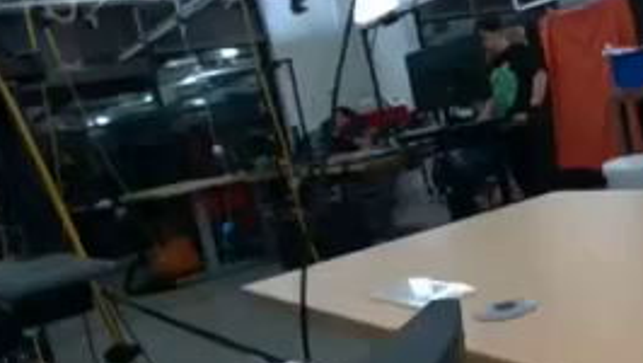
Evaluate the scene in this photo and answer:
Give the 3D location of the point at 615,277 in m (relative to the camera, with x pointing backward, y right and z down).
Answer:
(-0.842, 0.330, 0.108)

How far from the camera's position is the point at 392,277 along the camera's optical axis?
1.104 m

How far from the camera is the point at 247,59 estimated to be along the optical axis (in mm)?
4652

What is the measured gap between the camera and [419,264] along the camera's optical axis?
116.1 cm

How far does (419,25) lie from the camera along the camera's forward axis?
441.5 cm

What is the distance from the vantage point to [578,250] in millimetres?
1015

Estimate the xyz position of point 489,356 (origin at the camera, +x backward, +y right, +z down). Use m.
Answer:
(-0.700, 0.153, 0.160)

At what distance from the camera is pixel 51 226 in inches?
55.79

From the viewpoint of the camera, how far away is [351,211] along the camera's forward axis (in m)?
3.776

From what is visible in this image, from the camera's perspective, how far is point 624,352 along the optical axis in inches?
24.33

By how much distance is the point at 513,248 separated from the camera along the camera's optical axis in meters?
1.127
